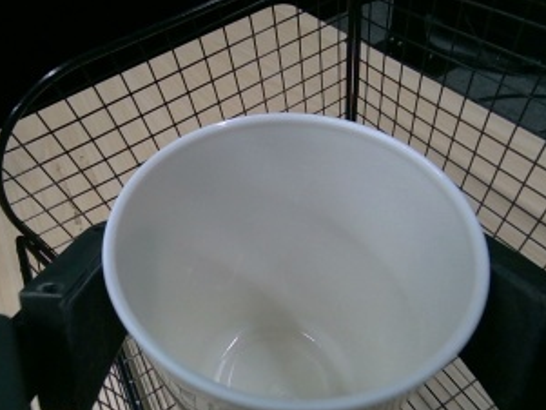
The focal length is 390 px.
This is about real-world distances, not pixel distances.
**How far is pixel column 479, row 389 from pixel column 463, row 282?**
181 mm

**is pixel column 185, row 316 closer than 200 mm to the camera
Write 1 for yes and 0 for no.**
1

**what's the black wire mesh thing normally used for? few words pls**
holding or storing items

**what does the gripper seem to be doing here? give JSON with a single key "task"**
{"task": "holding a white cup over or in a black wire basket, either placing it in or lifting it out"}

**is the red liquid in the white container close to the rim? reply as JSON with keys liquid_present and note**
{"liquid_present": false, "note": "There's no red liquid, the white container looks empty."}

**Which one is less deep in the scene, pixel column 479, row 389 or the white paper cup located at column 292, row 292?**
the white paper cup located at column 292, row 292

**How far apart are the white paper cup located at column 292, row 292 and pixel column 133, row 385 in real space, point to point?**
153 mm

